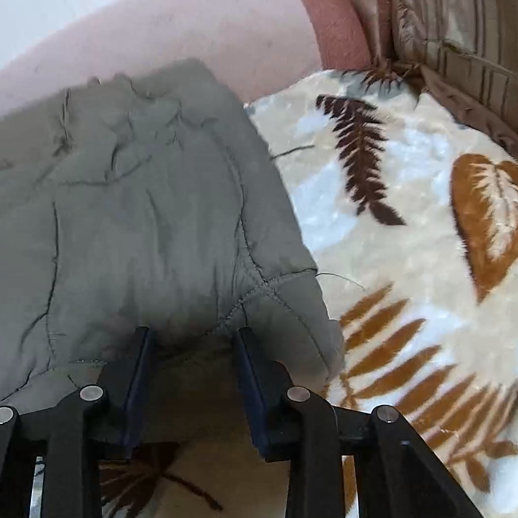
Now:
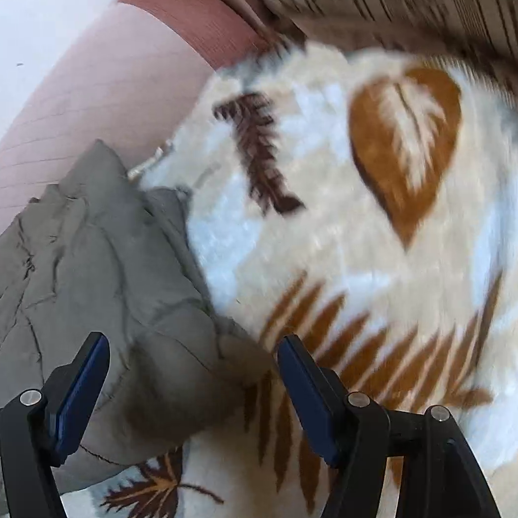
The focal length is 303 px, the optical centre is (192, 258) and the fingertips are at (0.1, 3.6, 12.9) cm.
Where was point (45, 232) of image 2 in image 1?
[100, 116]
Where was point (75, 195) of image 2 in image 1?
[154, 95]
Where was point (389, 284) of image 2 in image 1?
[460, 328]
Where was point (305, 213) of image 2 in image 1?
[402, 231]
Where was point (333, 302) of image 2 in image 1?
[411, 324]
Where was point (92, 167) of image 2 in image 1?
[187, 78]
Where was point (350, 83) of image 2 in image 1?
[457, 146]
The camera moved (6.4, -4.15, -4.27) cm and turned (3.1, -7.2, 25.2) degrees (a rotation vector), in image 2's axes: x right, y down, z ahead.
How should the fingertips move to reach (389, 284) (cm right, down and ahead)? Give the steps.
In image 1: (460, 328)
Lens distortion: too large to triangulate
Depth ≈ 14.0 cm
Right of the camera ≈ 10.8 cm
Down from the camera ≈ 1.4 cm
From the fingertips = (right, down, depth) − fingertips = (10.8, 1.4, 14.0) − (0.1, 3.6, 12.9) = (10.7, -2.2, 1.1) cm
Is that point where the fingertips would close? no
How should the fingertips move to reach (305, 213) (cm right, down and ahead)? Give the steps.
In image 1: (402, 231)
Lens distortion: too large to triangulate
Depth ≈ 19.4 cm
Right of the camera ≈ 7.7 cm
Down from the camera ≈ -3.1 cm
From the fingertips = (right, down, depth) − fingertips = (7.7, -3.1, 19.4) − (0.1, 3.6, 12.9) = (7.6, -6.7, 6.5) cm
Is that point where the fingertips would close? no
